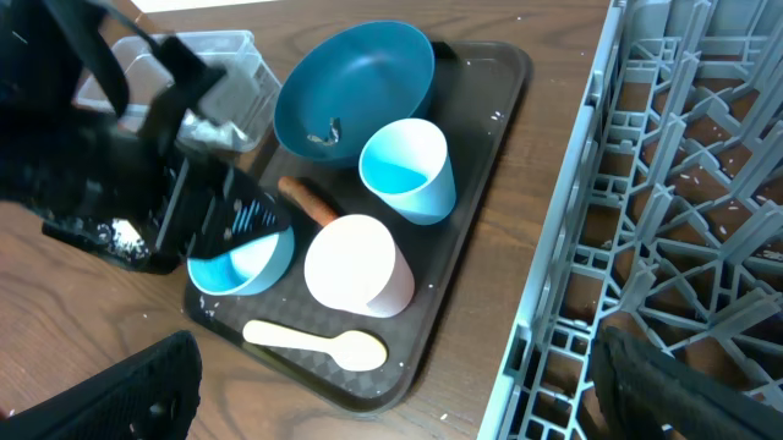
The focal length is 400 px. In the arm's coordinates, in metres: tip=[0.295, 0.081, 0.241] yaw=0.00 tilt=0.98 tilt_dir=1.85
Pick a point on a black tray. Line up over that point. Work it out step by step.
Black tray: at (482, 69)
Going straight down, the gripper lands at: (490, 403)
Offset right in the picture ~ 0.015 m, after correcting for the viewing angle (in raw pixels, the point is left of the landing spot)
Offset up in the picture ~ 0.348 m
Picture right, in the arm's axes = (cos(yaw), sin(yaw)) = (cos(0.00), sin(0.00)) = (1.000, 0.000)
Picture up, in the arm's axes = (-sin(yaw), cos(yaw)) = (0.000, 1.000)
Move = offset right * picture right + offset up * picture up = 0.015 * (1.000, 0.000) + 0.348 * (0.000, 1.000) = (0.015, 0.348) m
Goal = tip + move = (0.295, 0.081) + (0.015, 0.348) = (0.310, 0.429) m
Length of the move = sqrt(0.015**2 + 0.348**2) = 0.348 m
Lined up before moving (within 0.02 m)? 0.348 >= 0.02, so no
